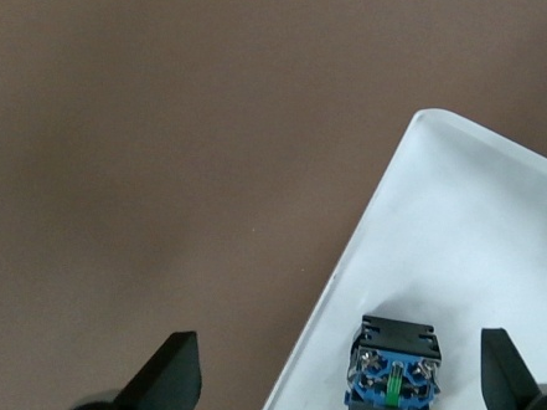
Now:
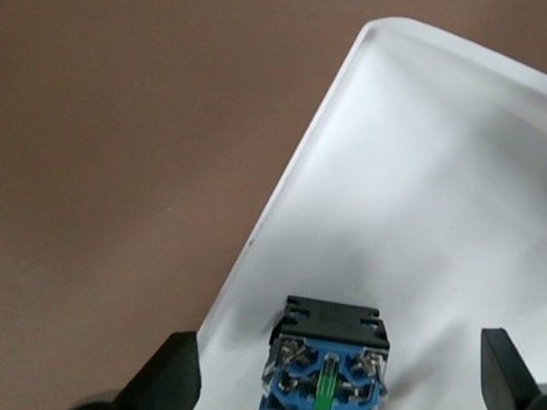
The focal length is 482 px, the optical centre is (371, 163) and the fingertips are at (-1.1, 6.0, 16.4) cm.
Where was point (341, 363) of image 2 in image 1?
[405, 368]
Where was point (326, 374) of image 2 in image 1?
[394, 377]
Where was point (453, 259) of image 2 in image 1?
[492, 287]
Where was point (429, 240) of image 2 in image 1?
[472, 273]
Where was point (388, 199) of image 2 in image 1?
[439, 242]
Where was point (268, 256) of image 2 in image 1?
[347, 285]
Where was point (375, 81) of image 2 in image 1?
[425, 152]
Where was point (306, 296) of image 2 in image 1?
[377, 315]
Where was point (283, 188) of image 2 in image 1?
[358, 234]
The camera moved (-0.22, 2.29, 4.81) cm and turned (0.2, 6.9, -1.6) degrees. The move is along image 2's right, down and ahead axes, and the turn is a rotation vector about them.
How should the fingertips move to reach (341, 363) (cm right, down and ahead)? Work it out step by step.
In image 1: (405, 368)
Lens distortion: small
Corrected for the turn = (405, 368) rotated by (-0.2, -6.9, 1.6) degrees = (341, 370)
Shift in y = 370 - 363 = 7 px, too small to triangulate
Depth ≈ 14.6 cm
Right of the camera = (x - centre x) × depth / focal length = (341 - 371) × 14.6 / 482 = -0.9 cm
Down from the camera = (y - centre y) × depth / focal length = (363 - 163) × 14.6 / 482 = 6.1 cm
From the fingertips = (right, down, depth) - fingertips = (-0.9, 6.1, 14.6) - (-1.1, 6.0, 16.4) = (0.2, 0.1, -1.8) cm
Is that point where the fingertips would close? yes
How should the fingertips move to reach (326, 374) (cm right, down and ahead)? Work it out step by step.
In image 1: (394, 377)
Lens distortion: small
Corrected for the turn = (394, 377) rotated by (-0.2, -6.9, 1.6) degrees = (330, 379)
Shift in y = 379 - 374 = 5 px, too small to triangulate
Depth ≈ 14.5 cm
Right of the camera = (x - centre x) × depth / focal length = (326 - 371) × 14.5 / 482 = -1.4 cm
Down from the camera = (y - centre y) × depth / focal length = (374 - 163) × 14.5 / 482 = 6.3 cm
From the fingertips = (right, down, depth) - fingertips = (-1.4, 6.3, 14.5) - (-1.1, 6.0, 16.4) = (-0.3, 0.3, -1.9) cm
Is that point where the fingertips would close? yes
